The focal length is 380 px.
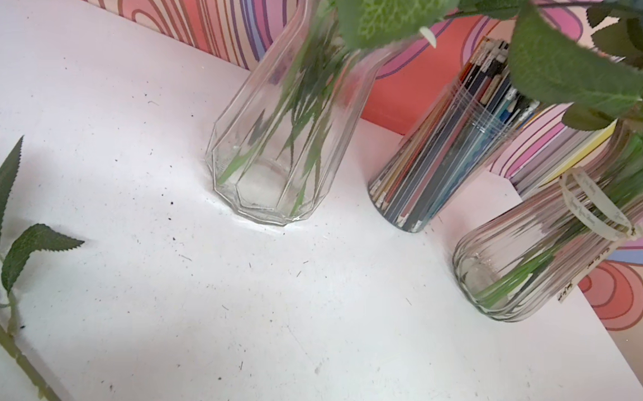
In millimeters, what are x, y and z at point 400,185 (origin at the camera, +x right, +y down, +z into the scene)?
(86, -14, 410)

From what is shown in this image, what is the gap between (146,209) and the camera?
274mm

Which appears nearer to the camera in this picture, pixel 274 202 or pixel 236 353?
pixel 236 353

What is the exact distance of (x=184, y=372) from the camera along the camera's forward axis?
0.22m

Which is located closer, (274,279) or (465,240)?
(274,279)

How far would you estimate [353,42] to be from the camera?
0.10 m

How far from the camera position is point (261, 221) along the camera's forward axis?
0.32 meters

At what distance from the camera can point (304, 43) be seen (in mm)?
251

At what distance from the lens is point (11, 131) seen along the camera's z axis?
0.26 m

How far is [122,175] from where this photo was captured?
0.28 metres

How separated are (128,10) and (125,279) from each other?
34.2 centimetres

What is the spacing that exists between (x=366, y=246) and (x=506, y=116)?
0.17 m

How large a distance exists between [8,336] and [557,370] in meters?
0.49

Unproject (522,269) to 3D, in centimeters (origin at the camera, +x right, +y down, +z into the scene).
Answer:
(19.8, 6.4, 37.3)

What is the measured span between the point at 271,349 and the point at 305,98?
166 millimetres

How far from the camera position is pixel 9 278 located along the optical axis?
7.25 inches
